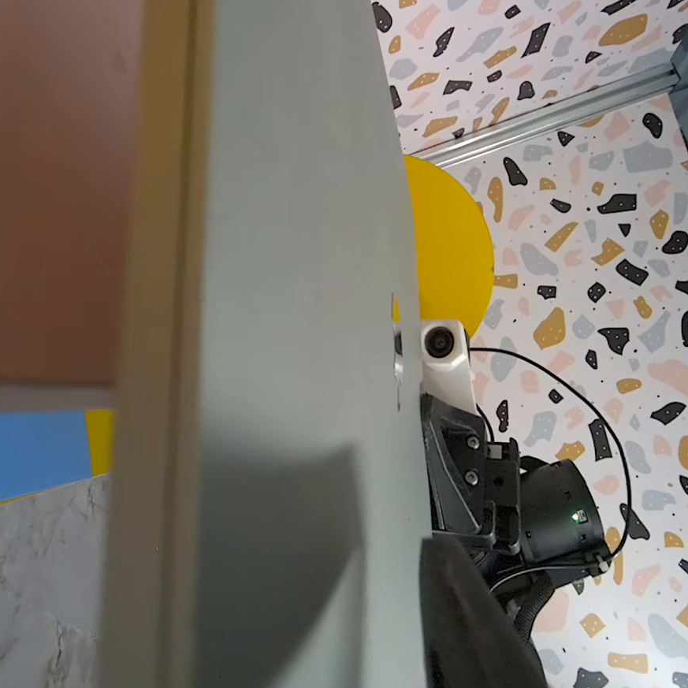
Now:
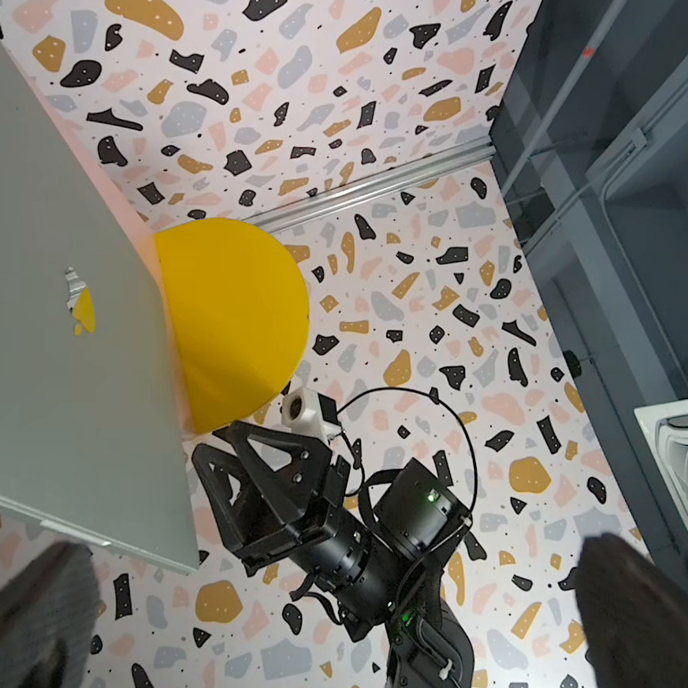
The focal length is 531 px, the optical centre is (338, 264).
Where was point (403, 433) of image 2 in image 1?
[555, 397]
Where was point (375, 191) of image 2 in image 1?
[528, 130]
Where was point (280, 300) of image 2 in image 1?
[461, 250]
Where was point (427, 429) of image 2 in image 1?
[582, 394]
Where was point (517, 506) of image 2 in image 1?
[687, 485]
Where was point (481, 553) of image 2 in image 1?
[644, 532]
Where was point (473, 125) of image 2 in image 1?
[654, 50]
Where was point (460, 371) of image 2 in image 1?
[623, 334]
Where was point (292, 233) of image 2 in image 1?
hidden
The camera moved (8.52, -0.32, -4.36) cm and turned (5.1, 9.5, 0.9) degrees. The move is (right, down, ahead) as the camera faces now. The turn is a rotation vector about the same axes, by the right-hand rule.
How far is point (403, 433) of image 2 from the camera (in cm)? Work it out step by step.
Match in image 1: (555, 397)
Lens distortion: small, but non-square pixels can throw off triangulation
Depth by eye: about 83.0 cm
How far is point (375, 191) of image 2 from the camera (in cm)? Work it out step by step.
Match in image 1: (528, 130)
Lens distortion: small, but non-square pixels can throw off triangulation
Depth by eye: about 88.8 cm
